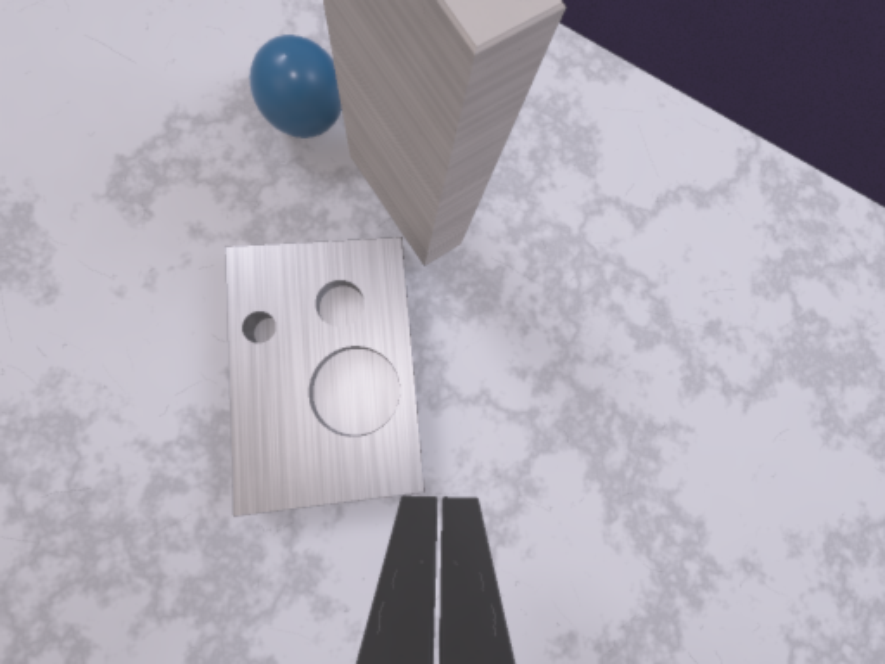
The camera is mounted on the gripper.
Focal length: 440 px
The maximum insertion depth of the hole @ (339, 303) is 10 mm.
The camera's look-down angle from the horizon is 79°.
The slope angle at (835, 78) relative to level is 90°.
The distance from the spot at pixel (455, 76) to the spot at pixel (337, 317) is 121 mm.
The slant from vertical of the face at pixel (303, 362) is 90°.
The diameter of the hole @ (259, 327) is 13 mm.
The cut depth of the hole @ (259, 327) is 16 mm.
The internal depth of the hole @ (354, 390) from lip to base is 11 mm.
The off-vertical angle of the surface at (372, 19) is 0°.
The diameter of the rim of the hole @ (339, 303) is 20 mm.
